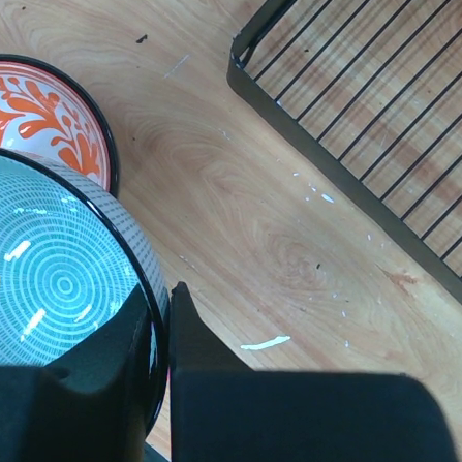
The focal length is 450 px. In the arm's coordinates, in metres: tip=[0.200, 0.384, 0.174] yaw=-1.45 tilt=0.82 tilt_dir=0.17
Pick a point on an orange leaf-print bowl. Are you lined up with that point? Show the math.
Orange leaf-print bowl: pixel (3, 100)
Spot straight below the gripper: (186, 250)
Offset right in the image: about -0.103 m
Offset up in the image: about 0.091 m
Image right, in the arm's axes = (cos(yaw), sin(yaw)) = (cos(-1.45), sin(-1.45)) = (0.121, -0.993)
Image up, in the arm's axes = (-sin(yaw), cos(yaw)) = (0.993, 0.121)
Move = offset right * image right + offset up * image up = -0.103 * (0.121, -0.993) + 0.091 * (0.993, 0.121) = (0.078, 0.113) m
New position = tip + move = (0.200, 0.384) + (0.078, 0.113) = (0.278, 0.497) m
Distance to move = sqrt(0.078^2 + 0.113^2) = 0.137 m
Lined up (within 0.02 m)? 0.137 >= 0.02, so no
